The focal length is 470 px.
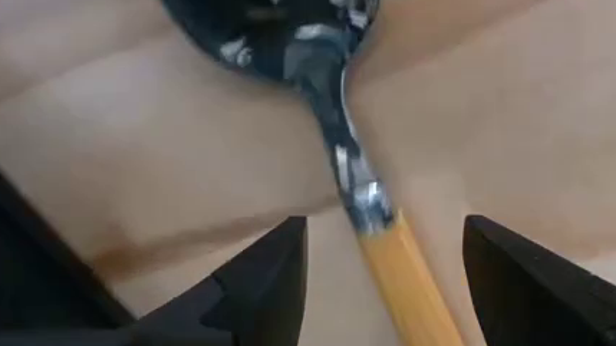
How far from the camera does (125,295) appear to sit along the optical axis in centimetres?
14.9

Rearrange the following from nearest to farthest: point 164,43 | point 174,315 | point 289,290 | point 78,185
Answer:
point 174,315 < point 289,290 < point 164,43 < point 78,185

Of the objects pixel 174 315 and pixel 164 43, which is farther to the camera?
pixel 164 43

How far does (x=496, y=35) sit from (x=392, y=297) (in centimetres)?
7.8

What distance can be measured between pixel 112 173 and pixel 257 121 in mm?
41

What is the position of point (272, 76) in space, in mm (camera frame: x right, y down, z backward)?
(-8, -22, -106)

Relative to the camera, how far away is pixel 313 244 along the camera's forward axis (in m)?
0.134

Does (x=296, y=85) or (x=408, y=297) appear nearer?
(x=296, y=85)

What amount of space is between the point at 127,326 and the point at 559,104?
13.3cm

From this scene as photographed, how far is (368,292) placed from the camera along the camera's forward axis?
14.3 cm

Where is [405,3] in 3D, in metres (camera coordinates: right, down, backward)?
(0.021, -0.037, -0.098)

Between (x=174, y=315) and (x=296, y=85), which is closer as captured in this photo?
(x=174, y=315)

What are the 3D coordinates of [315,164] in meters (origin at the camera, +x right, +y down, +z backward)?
(0.002, -0.002, -0.120)

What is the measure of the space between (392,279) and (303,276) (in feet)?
0.142

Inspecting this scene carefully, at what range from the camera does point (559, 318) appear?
65 millimetres

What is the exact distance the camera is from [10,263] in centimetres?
11.8

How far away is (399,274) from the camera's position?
0.131 metres

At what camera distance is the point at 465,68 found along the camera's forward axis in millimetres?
105

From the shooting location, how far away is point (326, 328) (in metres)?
0.153

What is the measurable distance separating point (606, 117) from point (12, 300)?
0.499 ft

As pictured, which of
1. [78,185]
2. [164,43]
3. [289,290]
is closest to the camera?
[289,290]

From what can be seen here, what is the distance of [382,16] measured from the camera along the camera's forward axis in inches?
3.94

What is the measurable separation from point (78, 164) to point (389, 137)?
0.079 m
